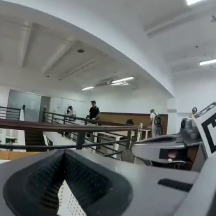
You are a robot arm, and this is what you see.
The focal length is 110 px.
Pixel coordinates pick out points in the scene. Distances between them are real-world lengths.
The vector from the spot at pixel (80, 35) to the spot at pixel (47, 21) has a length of 0.47 meters.
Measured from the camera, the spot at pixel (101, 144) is 1.43 meters away.
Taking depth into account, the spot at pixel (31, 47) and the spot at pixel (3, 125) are 4.48 meters apart.
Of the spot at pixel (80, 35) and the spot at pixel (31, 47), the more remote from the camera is the spot at pixel (31, 47).
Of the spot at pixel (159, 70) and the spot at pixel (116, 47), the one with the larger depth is the spot at pixel (159, 70).
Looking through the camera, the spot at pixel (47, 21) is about 0.86 meters away.
